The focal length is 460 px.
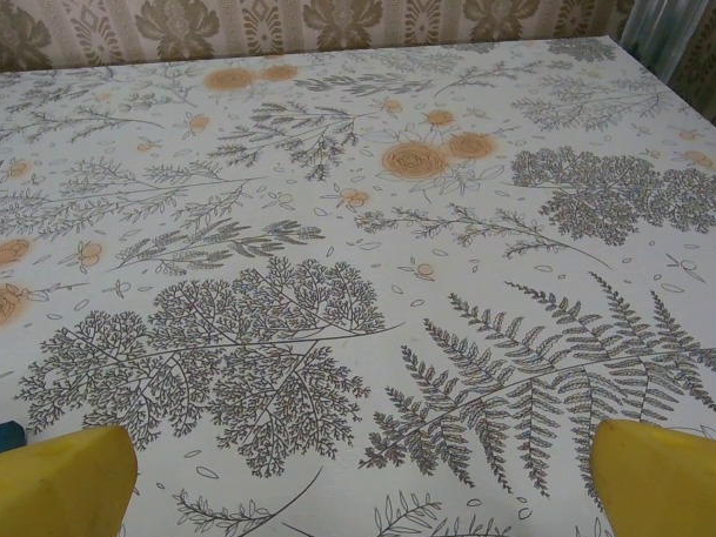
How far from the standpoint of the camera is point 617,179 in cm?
27.7

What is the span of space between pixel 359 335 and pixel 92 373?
0.115 m

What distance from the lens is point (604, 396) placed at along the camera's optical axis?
7.16 inches

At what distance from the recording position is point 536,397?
18.2 centimetres

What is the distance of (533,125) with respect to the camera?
0.319 meters

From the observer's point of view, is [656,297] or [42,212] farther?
[42,212]

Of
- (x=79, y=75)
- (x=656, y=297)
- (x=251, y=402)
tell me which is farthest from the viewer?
(x=79, y=75)

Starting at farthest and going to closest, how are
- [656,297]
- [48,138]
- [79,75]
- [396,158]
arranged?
1. [79,75]
2. [48,138]
3. [396,158]
4. [656,297]

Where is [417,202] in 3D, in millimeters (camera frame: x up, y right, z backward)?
(38, 34, -264)

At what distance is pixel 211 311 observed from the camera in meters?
0.213

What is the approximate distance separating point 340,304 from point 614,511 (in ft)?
0.472

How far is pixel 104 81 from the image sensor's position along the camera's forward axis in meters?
0.373

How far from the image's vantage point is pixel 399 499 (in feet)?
0.516

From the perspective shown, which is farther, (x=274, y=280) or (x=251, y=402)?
(x=274, y=280)

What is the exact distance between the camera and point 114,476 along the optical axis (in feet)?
0.288

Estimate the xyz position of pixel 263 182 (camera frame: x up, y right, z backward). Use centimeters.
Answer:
(5.2, -5.7, -27.9)

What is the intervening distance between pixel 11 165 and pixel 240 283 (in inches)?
7.82

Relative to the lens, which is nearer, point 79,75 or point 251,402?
point 251,402

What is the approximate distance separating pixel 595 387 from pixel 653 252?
0.094 metres

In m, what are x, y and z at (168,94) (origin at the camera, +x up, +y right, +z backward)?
(0.136, -0.148, -0.357)

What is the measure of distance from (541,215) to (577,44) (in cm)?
25.1

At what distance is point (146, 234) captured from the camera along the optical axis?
9.83 inches

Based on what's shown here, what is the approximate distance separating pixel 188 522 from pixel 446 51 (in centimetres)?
39.7
